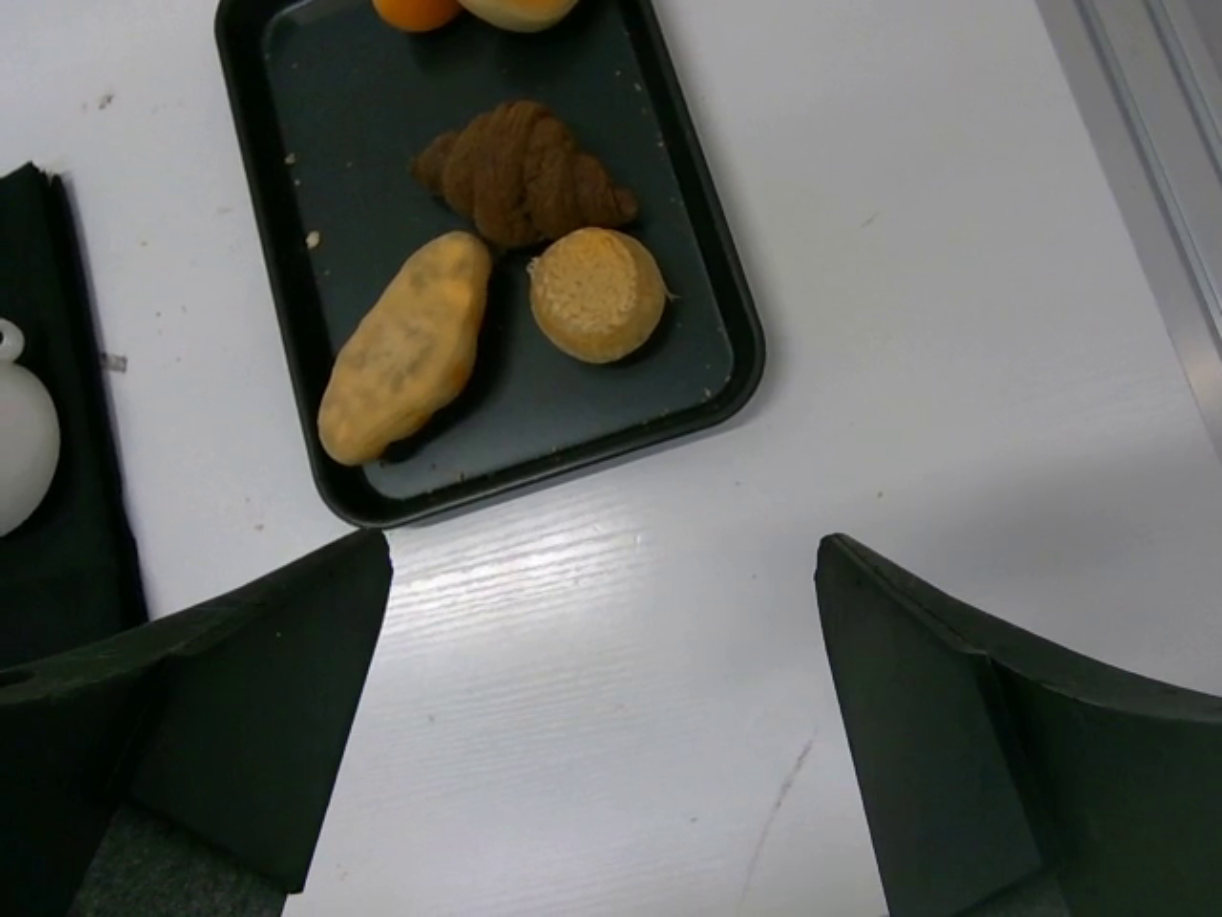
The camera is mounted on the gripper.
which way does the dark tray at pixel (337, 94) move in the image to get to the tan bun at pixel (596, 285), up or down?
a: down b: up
a
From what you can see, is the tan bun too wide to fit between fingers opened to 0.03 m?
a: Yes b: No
a
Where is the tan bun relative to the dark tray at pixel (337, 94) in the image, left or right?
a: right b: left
a
